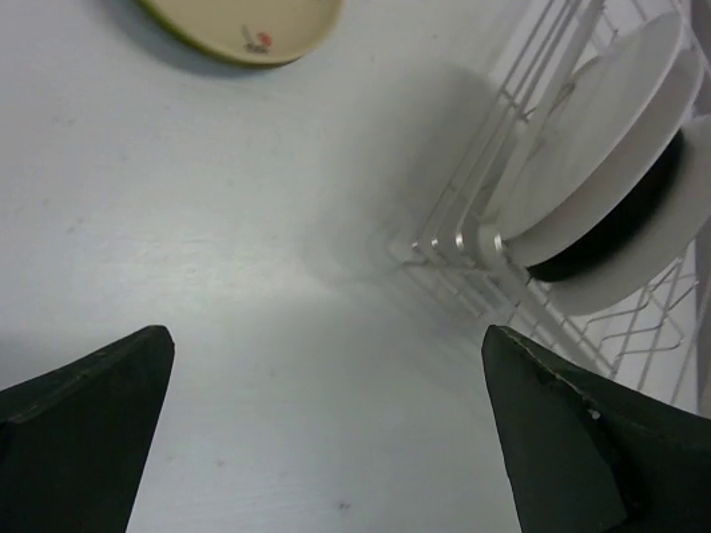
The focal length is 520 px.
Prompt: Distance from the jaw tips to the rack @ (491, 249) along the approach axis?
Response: About 11.7cm

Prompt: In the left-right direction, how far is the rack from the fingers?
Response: Right: 8.8cm

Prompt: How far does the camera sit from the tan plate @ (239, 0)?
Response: About 30.3cm

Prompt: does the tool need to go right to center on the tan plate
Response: No

